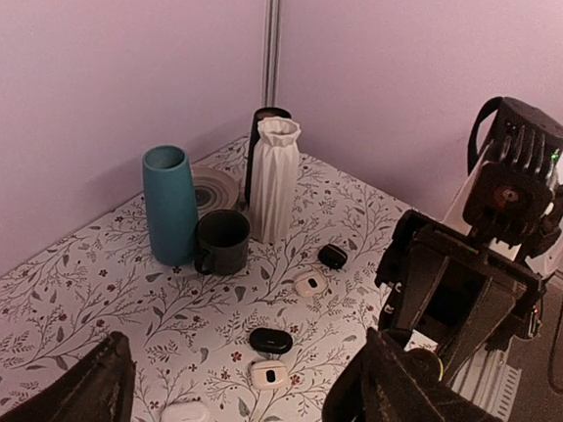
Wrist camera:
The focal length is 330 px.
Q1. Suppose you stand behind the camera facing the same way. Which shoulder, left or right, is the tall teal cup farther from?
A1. right

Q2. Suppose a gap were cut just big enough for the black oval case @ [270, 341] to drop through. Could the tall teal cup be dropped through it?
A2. no

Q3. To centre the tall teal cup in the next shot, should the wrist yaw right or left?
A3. left

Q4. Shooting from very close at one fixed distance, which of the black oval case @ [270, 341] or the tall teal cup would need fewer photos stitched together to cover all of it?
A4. the black oval case

